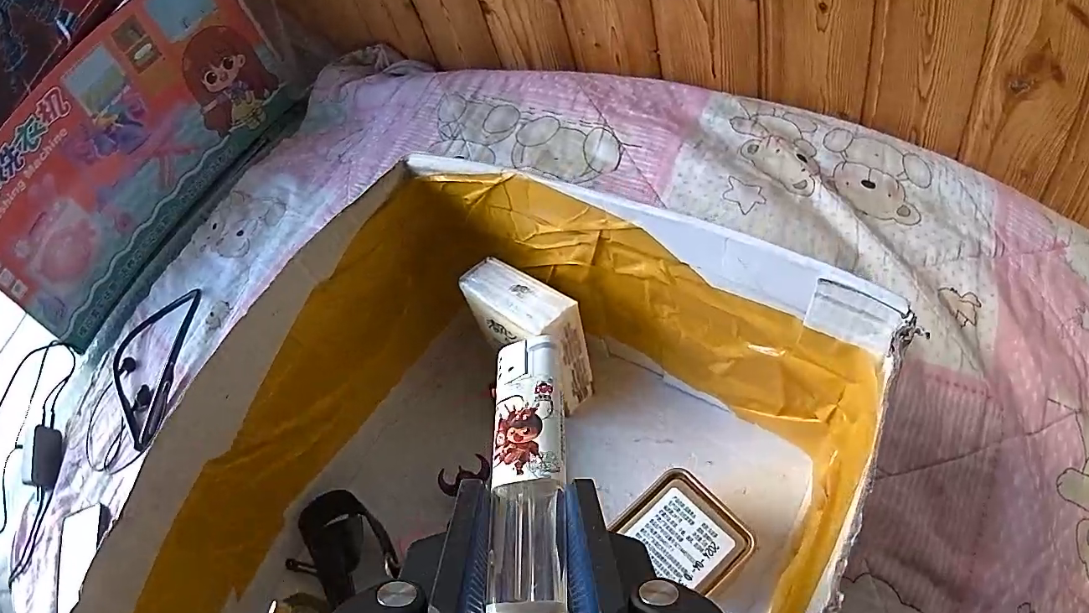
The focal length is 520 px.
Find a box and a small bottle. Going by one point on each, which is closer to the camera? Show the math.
Box: pixel (168, 93), depth ≈ 46.6 cm
Small bottle: pixel (526, 578), depth ≈ 11.1 cm
Depths: 11.1 < 46.6
Closer to the camera: small bottle
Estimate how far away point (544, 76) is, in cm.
42.8
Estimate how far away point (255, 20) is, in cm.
50.8
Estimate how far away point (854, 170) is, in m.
0.304
